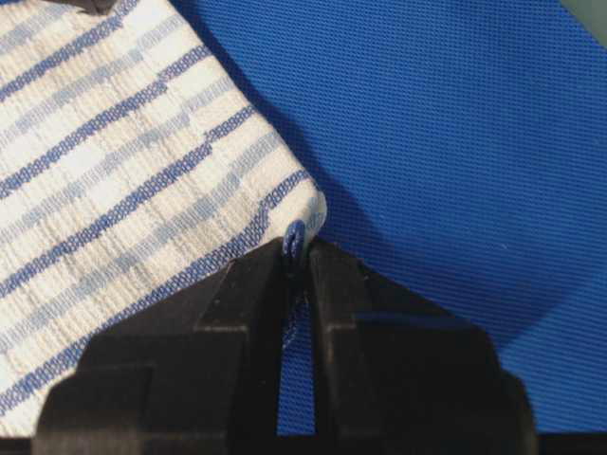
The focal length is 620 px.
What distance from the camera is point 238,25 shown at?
0.643 feet

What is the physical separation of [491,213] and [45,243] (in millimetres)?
130

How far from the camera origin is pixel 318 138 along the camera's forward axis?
7.35 inches

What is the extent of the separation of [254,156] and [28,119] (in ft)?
0.224

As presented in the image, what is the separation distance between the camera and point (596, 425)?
0.542 ft

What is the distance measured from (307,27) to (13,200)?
104mm

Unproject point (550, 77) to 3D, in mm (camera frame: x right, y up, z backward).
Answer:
(77, 49, -189)

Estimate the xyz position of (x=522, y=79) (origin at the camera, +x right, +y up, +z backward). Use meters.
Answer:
(0.068, 0.048, -0.189)

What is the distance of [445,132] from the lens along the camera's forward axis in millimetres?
186

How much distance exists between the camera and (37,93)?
0.184m

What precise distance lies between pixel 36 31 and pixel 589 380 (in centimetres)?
19.0

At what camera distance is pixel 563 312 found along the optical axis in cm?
17.3

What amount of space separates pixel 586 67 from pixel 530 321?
81 mm

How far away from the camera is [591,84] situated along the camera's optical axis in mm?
188

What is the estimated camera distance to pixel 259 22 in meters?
0.196

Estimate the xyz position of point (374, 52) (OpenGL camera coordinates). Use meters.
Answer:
(0.023, 0.057, -0.193)

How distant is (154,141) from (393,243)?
0.252 ft

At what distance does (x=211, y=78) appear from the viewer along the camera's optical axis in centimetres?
18.6
